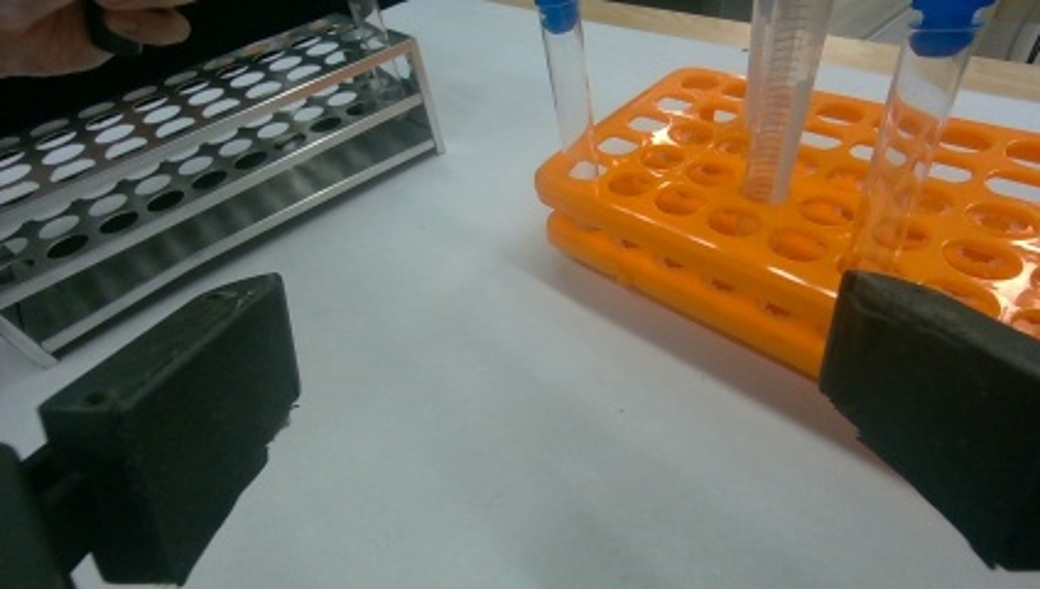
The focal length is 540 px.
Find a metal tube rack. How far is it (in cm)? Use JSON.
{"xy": [131, 153], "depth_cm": 24.4}
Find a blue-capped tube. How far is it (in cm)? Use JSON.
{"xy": [943, 30], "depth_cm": 12.2}
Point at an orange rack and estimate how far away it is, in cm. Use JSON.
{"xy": [732, 256], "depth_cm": 17.8}
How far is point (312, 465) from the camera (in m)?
0.198
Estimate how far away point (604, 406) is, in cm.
19.9
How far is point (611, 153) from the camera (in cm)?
23.8
